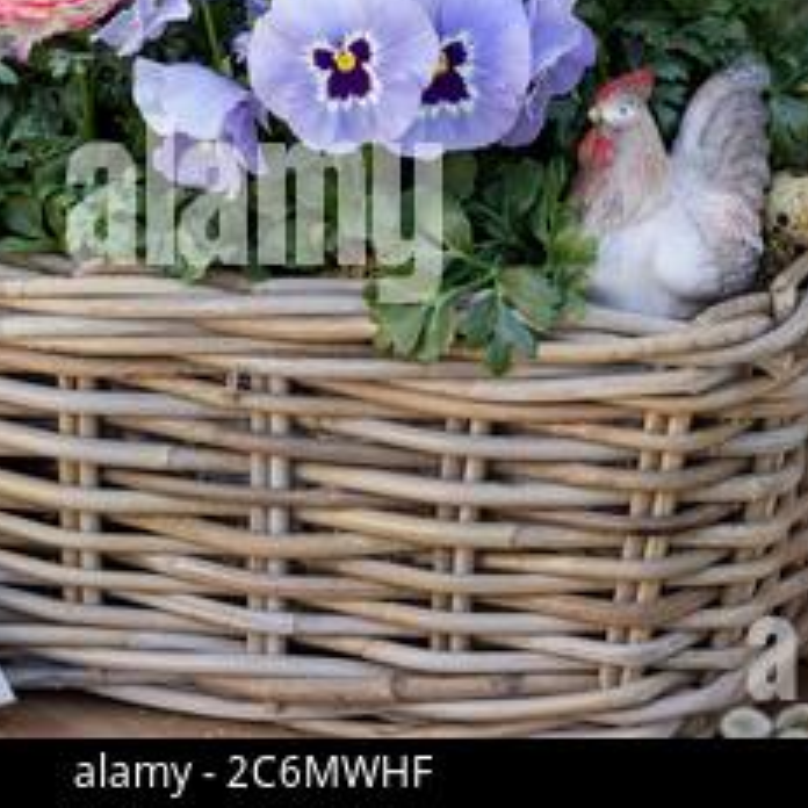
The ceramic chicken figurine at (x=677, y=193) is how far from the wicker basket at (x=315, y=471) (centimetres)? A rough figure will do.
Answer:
15 centimetres
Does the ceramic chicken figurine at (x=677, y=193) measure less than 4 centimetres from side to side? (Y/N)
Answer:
N
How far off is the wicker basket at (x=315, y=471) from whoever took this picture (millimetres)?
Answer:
1252 millimetres
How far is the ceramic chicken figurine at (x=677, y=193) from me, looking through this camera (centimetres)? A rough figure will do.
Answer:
125 centimetres
